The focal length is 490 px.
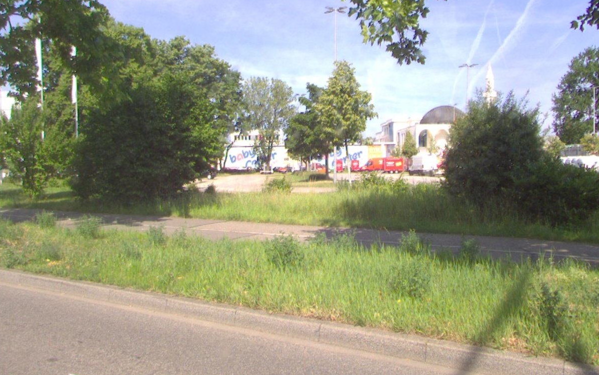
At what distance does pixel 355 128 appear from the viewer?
23.2 metres

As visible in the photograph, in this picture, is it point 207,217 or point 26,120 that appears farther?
point 26,120

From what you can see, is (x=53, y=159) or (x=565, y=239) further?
(x=53, y=159)

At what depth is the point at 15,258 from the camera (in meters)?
7.63

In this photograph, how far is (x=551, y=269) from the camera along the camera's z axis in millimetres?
6642

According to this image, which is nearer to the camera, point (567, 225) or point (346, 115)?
point (567, 225)

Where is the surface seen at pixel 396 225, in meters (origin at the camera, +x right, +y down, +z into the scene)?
(2.48, 0.94, 12.65)

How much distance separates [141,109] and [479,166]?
12050mm

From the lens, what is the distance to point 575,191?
450 inches

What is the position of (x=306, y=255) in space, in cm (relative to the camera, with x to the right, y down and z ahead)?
(9, 87, 660)

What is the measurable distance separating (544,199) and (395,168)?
67.7 metres

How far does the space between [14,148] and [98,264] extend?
18971mm

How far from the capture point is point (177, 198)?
60.4 ft

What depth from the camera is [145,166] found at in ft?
62.4

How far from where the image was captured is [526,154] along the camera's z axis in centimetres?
1279

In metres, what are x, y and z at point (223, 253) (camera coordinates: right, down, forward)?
(-1.21, 0.99, 7.80)

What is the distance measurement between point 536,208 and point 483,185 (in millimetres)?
1440

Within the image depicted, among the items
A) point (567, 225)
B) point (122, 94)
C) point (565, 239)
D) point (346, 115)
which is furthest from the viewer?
point (346, 115)

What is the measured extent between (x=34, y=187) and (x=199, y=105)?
36.6 feet

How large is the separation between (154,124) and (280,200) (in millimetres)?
5752

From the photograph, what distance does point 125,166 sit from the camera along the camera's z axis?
767 inches

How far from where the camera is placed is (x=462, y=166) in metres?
13.0

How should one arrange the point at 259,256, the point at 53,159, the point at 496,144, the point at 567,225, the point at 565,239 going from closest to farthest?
1. the point at 259,256
2. the point at 565,239
3. the point at 567,225
4. the point at 496,144
5. the point at 53,159
